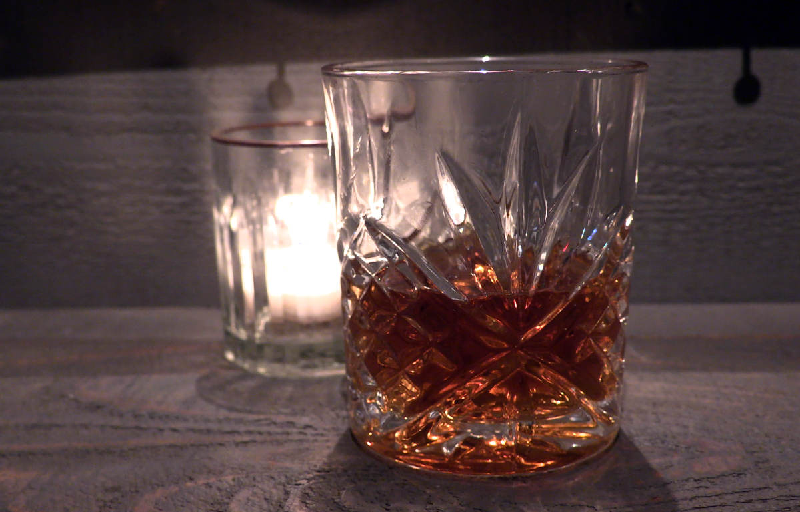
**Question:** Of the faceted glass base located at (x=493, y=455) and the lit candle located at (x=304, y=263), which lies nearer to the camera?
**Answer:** the faceted glass base

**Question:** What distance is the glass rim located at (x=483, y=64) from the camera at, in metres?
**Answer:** 0.34 m

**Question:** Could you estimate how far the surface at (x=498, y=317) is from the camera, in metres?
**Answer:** 0.30 m

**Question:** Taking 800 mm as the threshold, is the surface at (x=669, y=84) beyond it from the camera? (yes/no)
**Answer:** no

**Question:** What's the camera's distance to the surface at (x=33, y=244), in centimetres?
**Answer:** 46 cm

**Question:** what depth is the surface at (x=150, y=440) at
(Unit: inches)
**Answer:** 13 in

